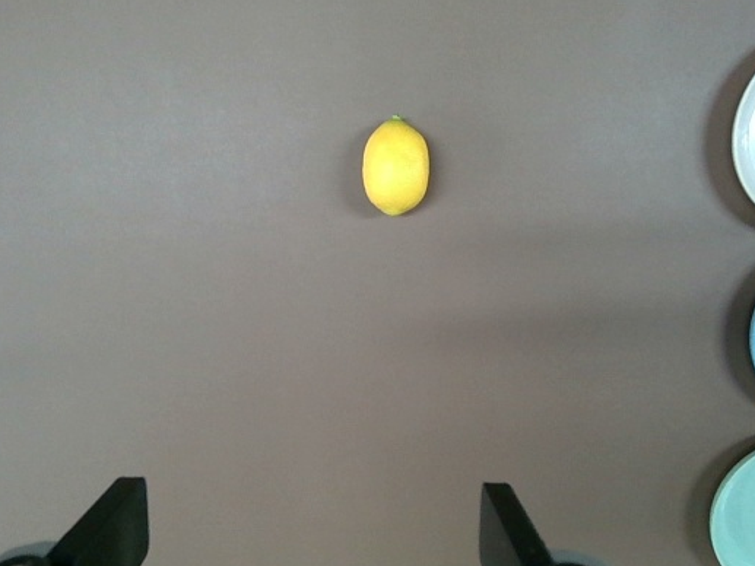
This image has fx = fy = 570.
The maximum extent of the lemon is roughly 4 in.
